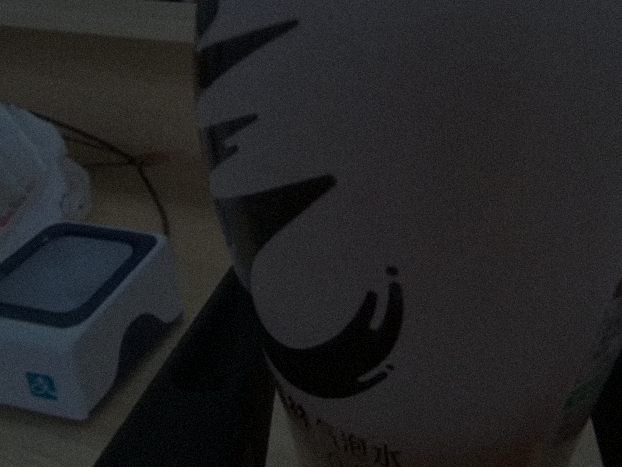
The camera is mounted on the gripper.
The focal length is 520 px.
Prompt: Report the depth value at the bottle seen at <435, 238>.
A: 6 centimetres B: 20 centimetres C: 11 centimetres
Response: A

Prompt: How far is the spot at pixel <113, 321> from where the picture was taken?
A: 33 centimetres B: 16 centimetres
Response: A

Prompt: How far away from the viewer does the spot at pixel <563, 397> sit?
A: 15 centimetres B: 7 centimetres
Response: B

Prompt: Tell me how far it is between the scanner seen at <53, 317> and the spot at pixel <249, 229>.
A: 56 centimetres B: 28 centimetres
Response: B

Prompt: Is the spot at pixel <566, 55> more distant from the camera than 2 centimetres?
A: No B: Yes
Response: B

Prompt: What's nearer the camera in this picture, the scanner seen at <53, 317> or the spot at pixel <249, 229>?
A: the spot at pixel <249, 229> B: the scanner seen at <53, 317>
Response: A

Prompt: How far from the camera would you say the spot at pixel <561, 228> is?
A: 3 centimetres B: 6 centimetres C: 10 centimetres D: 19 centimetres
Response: B

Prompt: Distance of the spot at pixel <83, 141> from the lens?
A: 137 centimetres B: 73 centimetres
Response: B

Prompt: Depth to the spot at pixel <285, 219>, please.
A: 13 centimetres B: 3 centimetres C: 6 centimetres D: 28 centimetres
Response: C

